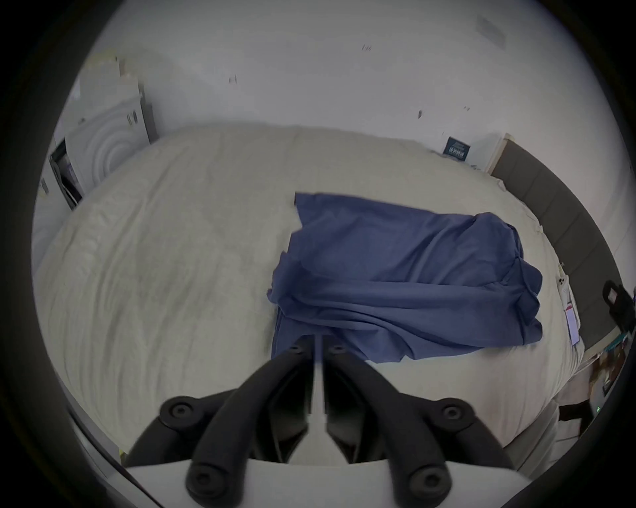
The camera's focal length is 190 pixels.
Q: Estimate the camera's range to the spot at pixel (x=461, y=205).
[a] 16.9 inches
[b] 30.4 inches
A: a
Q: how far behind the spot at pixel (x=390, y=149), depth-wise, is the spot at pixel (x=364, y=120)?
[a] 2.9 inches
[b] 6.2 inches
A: b
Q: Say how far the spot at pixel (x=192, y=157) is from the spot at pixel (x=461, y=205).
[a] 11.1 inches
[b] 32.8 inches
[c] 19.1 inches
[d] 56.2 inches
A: b
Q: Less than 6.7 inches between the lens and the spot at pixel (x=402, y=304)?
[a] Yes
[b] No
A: b
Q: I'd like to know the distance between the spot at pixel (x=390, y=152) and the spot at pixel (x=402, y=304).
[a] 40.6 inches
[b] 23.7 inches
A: b
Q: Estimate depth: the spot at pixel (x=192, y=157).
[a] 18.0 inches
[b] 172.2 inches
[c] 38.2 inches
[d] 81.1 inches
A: a
